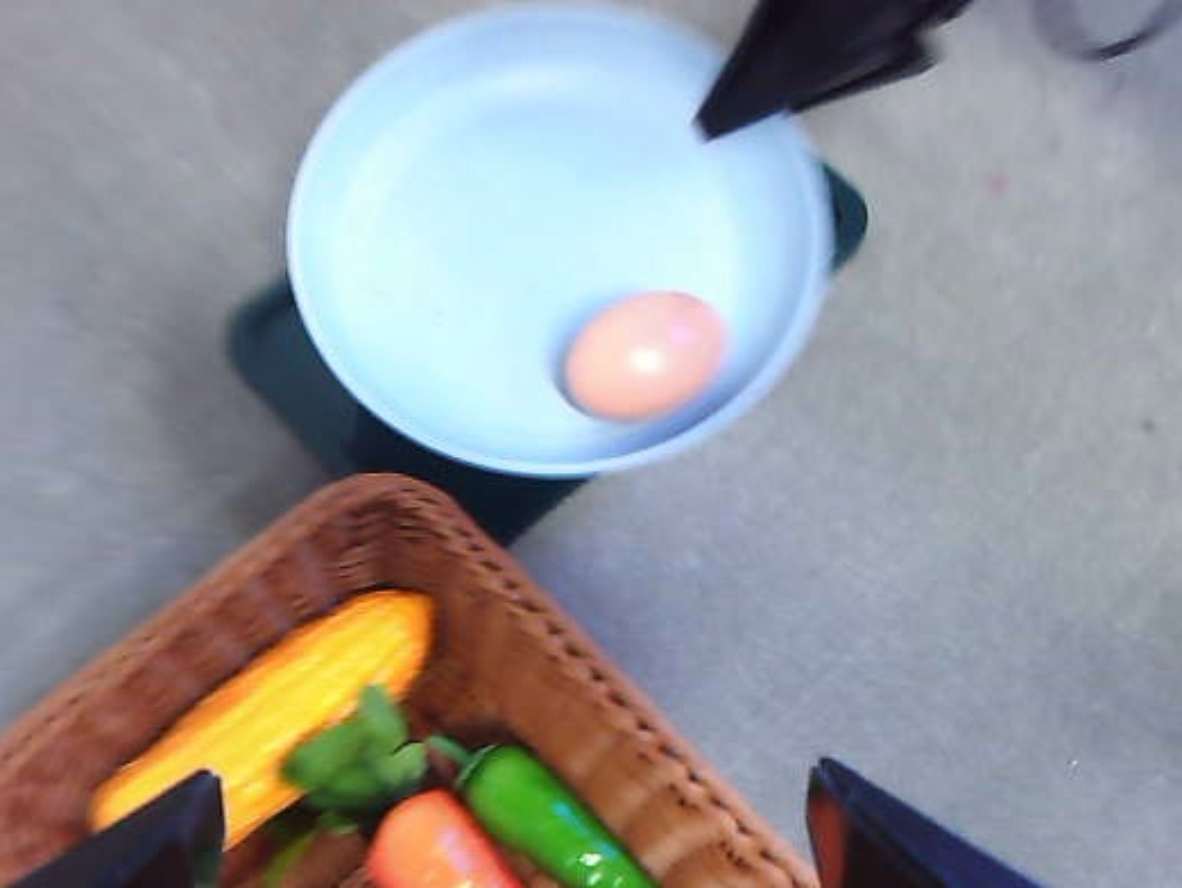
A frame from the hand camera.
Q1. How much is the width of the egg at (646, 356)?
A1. 52 millimeters

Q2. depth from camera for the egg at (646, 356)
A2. 343 millimeters

